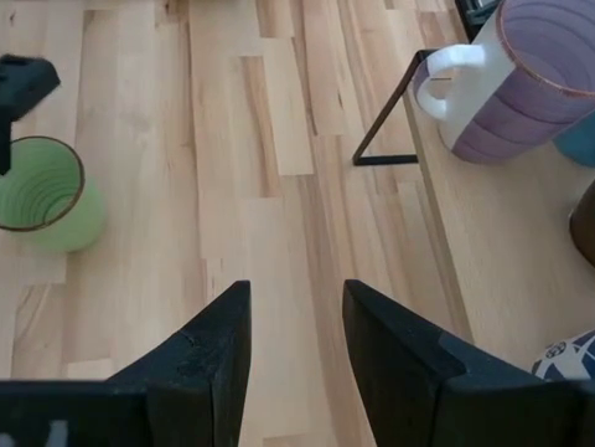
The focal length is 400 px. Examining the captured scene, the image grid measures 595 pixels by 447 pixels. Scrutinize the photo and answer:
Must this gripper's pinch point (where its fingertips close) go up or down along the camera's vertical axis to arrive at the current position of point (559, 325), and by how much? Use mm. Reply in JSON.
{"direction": "down", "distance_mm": 52}

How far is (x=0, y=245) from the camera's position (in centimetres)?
38.9

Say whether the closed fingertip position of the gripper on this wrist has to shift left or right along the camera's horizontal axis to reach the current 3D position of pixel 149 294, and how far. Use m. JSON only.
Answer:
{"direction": "left", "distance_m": 0.152}

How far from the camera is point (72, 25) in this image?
0.498m

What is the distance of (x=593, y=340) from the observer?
0.239 metres

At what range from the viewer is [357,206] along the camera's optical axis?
468mm

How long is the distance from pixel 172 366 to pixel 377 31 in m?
0.599

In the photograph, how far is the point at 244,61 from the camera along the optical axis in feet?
1.696

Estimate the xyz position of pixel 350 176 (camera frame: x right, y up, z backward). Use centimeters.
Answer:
(6.1, 5.5, -48.0)

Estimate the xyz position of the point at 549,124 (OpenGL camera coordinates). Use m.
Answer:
(0.156, 0.061, -0.261)

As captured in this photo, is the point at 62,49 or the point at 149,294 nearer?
the point at 149,294

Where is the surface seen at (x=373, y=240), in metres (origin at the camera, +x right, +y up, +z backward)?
(0.084, -0.019, -0.456)

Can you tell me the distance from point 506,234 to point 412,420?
0.280 metres

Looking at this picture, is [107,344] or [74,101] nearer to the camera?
[107,344]

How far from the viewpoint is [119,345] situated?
0.374 m

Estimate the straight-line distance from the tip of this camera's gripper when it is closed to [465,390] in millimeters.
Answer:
58

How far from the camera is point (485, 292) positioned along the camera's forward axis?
0.962 ft

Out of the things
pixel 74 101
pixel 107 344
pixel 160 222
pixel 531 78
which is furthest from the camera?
pixel 74 101

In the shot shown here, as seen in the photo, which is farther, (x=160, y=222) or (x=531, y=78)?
(x=160, y=222)

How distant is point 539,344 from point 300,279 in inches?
8.51

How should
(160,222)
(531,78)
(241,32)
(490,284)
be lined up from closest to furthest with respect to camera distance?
(531,78), (490,284), (160,222), (241,32)

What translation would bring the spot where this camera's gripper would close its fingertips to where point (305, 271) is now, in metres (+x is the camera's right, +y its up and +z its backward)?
(0.006, -0.032, -0.321)

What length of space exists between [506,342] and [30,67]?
365mm

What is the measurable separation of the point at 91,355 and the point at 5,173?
0.183m

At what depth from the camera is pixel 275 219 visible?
44.6cm

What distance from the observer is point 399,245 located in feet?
1.504

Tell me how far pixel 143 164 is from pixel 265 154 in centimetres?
14.2
